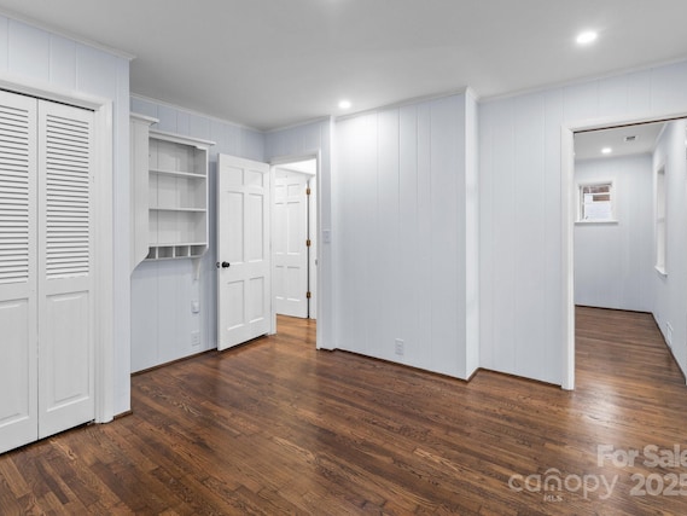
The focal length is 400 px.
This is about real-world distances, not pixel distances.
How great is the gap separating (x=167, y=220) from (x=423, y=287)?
8.44ft

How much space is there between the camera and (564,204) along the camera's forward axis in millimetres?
3288

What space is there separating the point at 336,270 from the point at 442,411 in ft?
6.27

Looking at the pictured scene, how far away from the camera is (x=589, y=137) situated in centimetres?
530

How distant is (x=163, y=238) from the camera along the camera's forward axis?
3.89 metres

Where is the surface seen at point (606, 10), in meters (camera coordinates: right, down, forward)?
(1.49, -1.40, 2.30)

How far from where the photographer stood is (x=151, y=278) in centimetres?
379

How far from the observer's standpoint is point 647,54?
2.86 meters

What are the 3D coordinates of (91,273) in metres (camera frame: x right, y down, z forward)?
(-1.69, 0.11, 2.65)

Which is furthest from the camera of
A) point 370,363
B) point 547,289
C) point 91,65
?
point 370,363

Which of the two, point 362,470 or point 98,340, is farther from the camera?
point 98,340

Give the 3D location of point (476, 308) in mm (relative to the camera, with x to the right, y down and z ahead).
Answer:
(1223, 468, 3732)

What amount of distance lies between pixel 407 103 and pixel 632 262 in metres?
5.17

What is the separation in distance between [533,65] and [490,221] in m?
1.29

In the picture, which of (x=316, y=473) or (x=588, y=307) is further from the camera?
(x=588, y=307)

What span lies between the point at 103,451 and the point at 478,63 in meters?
3.61

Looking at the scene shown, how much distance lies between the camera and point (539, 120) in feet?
11.2

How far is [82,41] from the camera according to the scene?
256 cm

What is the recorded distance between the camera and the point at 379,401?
3.13 m

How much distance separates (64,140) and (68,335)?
4.08 ft

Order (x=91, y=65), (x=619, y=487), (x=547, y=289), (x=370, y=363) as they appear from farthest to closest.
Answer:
(x=370, y=363) > (x=547, y=289) > (x=91, y=65) > (x=619, y=487)

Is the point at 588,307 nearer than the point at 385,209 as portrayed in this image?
No

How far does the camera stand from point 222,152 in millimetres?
4447
